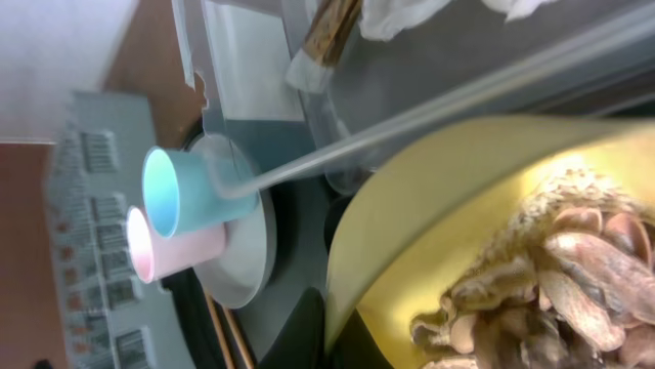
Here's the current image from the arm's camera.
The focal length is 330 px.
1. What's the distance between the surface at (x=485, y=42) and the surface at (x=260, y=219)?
244 millimetres
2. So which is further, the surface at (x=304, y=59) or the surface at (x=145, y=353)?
The surface at (x=145, y=353)
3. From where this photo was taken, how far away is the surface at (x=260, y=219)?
331 millimetres
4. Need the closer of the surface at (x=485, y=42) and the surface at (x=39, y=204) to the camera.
The surface at (x=485, y=42)
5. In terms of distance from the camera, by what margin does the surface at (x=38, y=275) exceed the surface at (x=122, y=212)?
382 millimetres
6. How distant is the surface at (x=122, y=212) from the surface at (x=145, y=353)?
196 millimetres
